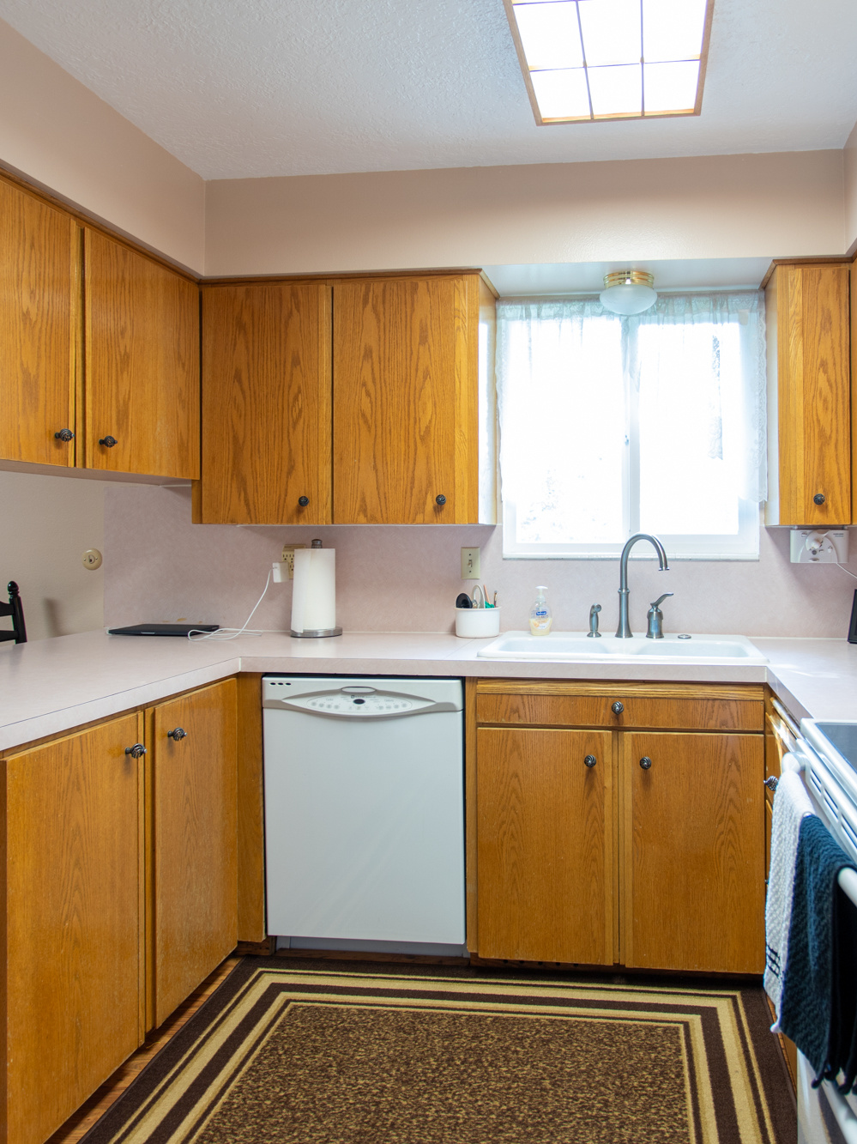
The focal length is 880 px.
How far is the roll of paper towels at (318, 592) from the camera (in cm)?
286.1
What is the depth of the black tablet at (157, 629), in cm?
293.2
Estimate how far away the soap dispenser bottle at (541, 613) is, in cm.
291.0
